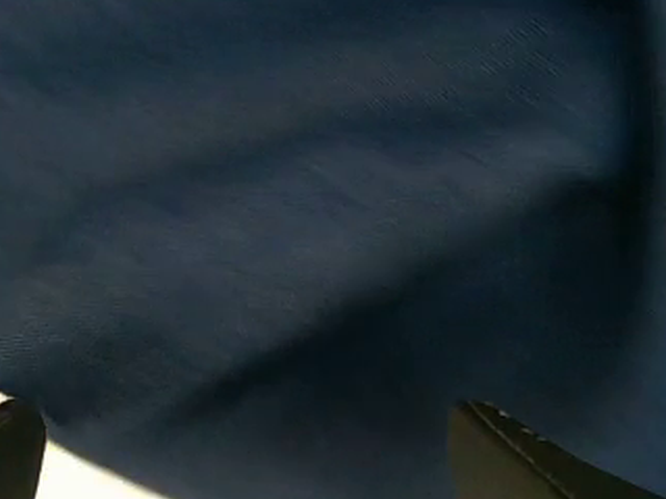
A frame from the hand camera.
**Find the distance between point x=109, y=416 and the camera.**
Somewhere near 24.5 centimetres.

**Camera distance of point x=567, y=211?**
20.9 centimetres or so.

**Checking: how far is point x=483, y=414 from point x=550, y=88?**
Approximately 9.9 centimetres.

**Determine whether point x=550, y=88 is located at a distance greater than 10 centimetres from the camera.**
Yes

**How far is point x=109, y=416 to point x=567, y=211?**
It comes to 14.6 centimetres.

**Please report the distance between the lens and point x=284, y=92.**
Roughly 21.5 centimetres.

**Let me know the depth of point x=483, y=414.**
Close to 13.2 centimetres.

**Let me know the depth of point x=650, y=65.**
Looks like 19.4 centimetres.

